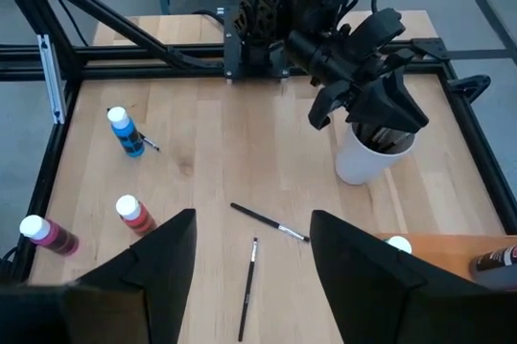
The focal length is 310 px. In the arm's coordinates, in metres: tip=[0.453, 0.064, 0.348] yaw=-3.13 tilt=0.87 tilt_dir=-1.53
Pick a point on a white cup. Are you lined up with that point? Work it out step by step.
White cup: at (365, 160)
Where the gripper would land if it went straight down: (244, 311)
Gap right in the image ≈ 0.168 m
Gap up in the image ≈ 0.180 m
Image right, in the arm's axes = (cos(yaw), sin(yaw)) = (cos(-3.13), sin(-3.13)) = (-1.000, -0.012)
Image up, in the arm's axes = (-sin(yaw), cos(yaw)) = (0.012, -1.000)
Move = gap right × image right + gap up × image up = 0.168 × (-1.000, -0.012) + 0.180 × (0.012, -1.000) = (-0.166, -0.182) m
New position = tip + move = (0.453, 0.064) + (-0.166, -0.182) = (0.287, -0.118) m
Length of the move = √((-0.166)² + (-0.182)²) = 0.246 m
Lined up (within 0.02 m)? 0.246 ≥ 0.02, so no
